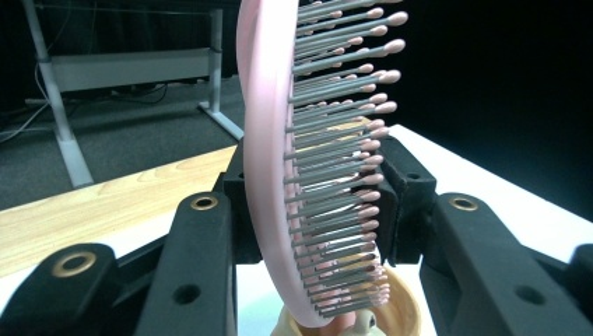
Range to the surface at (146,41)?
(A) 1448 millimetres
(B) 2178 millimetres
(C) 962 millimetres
(A) 1448 millimetres
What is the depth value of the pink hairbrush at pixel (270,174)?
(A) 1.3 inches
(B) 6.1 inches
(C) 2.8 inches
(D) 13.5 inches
(C) 2.8 inches
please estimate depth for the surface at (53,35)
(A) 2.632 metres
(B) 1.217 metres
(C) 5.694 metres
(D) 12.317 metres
(B) 1.217 metres
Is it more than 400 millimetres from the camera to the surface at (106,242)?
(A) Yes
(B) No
(B) No
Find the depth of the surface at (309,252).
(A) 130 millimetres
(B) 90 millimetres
(B) 90 millimetres
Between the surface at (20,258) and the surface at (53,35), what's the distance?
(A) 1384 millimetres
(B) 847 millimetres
(A) 1384 millimetres
